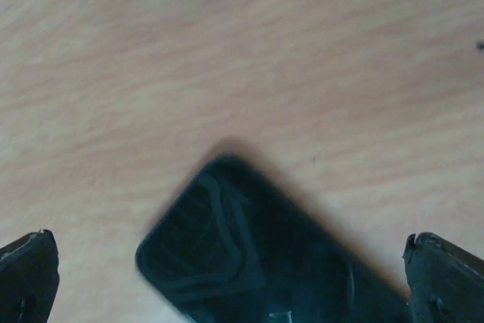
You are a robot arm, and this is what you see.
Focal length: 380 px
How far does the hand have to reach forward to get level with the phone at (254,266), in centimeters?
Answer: Roughly 3.8 centimeters.
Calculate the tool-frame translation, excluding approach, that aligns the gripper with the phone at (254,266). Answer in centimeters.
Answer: 1.0 centimeters right, 4.6 centimeters down.
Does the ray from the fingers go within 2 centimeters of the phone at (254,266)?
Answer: No
